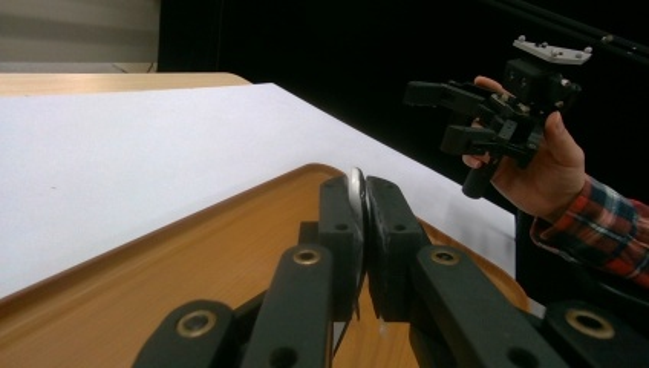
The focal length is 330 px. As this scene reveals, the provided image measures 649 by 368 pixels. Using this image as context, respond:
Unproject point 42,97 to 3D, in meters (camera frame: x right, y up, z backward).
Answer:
(-0.284, 0.087, -0.330)

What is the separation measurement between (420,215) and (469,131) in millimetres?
158

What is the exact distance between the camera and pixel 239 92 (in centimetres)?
53.9

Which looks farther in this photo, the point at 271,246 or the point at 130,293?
the point at 271,246

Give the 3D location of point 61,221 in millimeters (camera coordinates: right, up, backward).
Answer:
(-174, -25, -218)

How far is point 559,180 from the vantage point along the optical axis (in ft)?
1.06

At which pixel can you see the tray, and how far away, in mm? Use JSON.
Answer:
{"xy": [190, 259], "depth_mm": 227}

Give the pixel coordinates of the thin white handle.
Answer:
(357,189)

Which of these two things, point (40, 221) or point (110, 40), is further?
point (110, 40)

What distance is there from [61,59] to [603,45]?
1.78m

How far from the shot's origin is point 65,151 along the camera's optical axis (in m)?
0.28

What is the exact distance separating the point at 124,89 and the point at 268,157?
0.23 m

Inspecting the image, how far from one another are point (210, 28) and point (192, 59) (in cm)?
14.0

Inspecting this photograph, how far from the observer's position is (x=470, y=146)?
276mm

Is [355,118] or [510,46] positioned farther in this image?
[355,118]

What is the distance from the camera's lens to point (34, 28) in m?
1.15

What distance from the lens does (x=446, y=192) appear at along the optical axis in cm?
49.9

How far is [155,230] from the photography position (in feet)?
0.74

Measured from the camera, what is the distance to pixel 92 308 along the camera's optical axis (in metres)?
0.18
